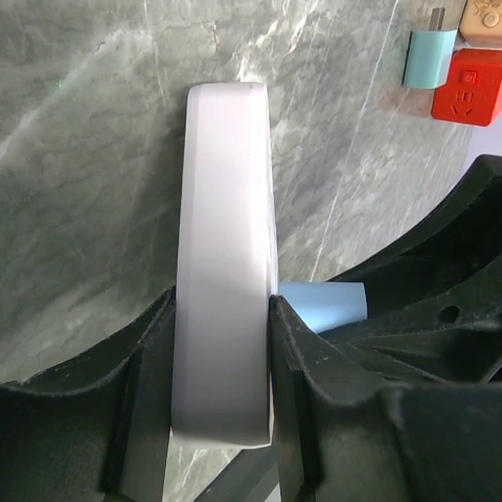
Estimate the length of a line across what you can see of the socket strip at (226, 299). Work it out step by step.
Physical size ~ 12.7 cm
Opposite edges: (220, 445), (236, 83)
Size in the image = sqrt((236 - 220)**2 + (445 - 83)**2) = 362 px
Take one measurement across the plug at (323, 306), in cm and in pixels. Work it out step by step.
Physical size ~ 2.4 cm
Opposite edges: (323, 282), (323, 331)
Size in the image = 331 - 282 = 49 px
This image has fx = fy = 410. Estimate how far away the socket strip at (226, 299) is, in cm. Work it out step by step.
Depth = focal length * physical size / size in the image = 410 * 12.7 / 362 = 14.4 cm
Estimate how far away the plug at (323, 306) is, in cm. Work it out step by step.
Depth = focal length * physical size / size in the image = 410 * 2.4 / 49 = 20.1 cm
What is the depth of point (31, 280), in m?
0.144
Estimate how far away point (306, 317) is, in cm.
19.7
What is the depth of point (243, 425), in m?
0.120
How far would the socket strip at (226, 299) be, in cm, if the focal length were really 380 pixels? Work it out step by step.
Depth = focal length * physical size / size in the image = 380 * 12.7 / 362 = 13.3 cm
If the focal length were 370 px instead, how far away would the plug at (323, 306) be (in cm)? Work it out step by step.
Depth = focal length * physical size / size in the image = 370 * 2.4 / 49 = 18.1 cm
